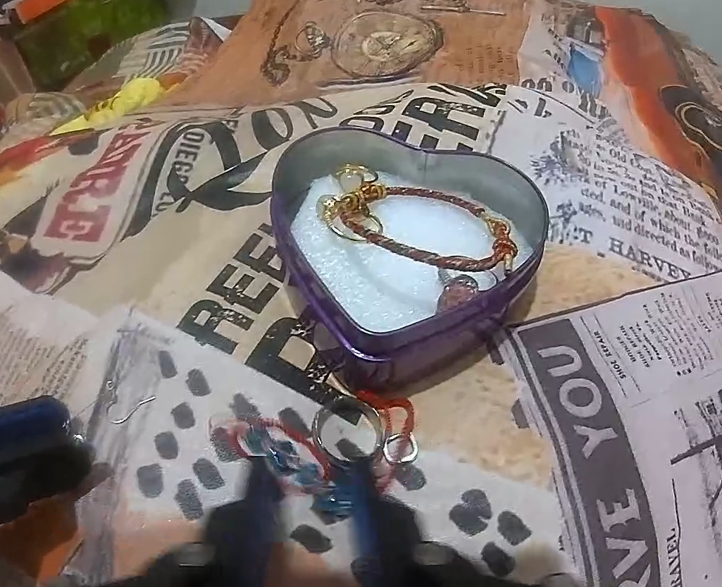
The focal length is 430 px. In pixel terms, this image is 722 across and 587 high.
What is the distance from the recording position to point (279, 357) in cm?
14.0

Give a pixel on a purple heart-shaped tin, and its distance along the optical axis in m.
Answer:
(456, 329), 0.126 m

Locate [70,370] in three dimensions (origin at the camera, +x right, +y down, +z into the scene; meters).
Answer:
(-0.103, 0.024, 0.128)

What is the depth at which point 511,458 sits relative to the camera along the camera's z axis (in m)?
0.118

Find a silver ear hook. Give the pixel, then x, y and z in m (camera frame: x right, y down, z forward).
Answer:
(132,411), at (-0.073, 0.036, 0.122)

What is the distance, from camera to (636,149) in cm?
22.7

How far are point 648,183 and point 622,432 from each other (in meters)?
0.157

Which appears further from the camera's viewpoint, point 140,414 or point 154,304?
point 154,304

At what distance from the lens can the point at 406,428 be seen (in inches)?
5.01

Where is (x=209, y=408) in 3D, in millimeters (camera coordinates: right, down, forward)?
(-47, 35, 126)

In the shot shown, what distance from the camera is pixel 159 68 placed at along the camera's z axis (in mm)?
809

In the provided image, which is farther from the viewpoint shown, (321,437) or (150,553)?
(321,437)

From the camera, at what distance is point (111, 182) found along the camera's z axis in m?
0.223

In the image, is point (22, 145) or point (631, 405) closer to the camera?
point (631, 405)

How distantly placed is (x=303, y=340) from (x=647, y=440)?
0.409 ft

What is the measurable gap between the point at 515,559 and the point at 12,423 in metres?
0.149

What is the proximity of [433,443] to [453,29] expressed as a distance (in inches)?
18.83

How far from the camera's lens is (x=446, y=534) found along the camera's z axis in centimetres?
10.4

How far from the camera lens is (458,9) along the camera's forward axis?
45.4 centimetres

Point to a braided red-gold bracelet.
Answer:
[430,249]
